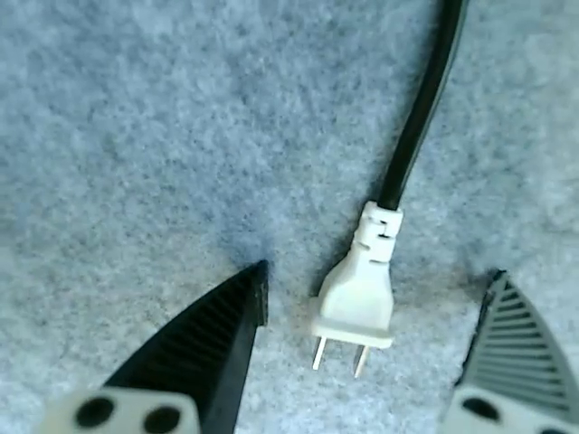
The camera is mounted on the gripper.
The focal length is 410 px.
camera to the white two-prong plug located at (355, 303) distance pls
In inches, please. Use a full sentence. Along the camera's viewing axis, the white two-prong plug located at (355, 303) is 4.8 inches out.
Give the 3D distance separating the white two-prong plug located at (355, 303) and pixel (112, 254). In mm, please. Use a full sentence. Pixel (112, 254) lies at a distance from the white two-prong plug located at (355, 303) of about 76 millimeters.
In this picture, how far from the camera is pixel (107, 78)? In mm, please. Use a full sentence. The camera is separated from pixel (107, 78) by 104 millimeters.
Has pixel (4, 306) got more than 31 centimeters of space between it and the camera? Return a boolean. False
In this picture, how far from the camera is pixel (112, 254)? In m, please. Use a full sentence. The camera is separated from pixel (112, 254) by 0.127 meters.
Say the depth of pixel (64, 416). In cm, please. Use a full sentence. Pixel (64, 416) is at a depth of 6.9 centimeters.
